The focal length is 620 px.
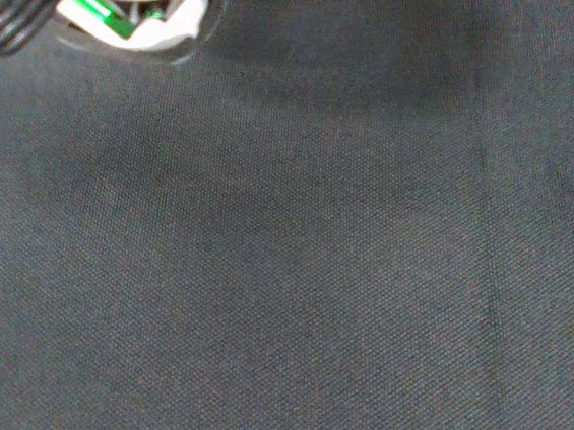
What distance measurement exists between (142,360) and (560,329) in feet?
0.290

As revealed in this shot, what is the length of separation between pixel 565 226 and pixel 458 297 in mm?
31

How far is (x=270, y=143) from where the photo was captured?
15.1 centimetres

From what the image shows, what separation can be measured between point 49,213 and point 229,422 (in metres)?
0.062

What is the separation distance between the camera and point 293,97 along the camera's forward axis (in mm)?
156

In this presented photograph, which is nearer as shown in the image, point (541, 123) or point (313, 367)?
point (313, 367)

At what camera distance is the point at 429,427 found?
12.5cm

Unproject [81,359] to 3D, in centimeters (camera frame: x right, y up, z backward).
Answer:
(-4.3, -3.0, -12.9)

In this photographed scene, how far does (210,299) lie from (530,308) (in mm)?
69

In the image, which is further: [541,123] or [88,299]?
[541,123]

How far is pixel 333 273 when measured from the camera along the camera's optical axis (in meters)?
0.137

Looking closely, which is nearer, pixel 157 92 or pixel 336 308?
pixel 336 308

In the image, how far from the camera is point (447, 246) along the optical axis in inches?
5.54

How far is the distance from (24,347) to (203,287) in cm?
3.9

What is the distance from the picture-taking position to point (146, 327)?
132 millimetres

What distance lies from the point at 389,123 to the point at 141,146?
0.199 feet

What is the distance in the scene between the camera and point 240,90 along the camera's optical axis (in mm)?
156

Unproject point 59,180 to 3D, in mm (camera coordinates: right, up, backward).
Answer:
(-53, 8, -145)

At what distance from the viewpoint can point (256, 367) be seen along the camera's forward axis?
12.9 centimetres

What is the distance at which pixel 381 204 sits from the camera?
145mm

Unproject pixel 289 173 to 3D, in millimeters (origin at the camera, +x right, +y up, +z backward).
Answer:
(0, 10, -147)
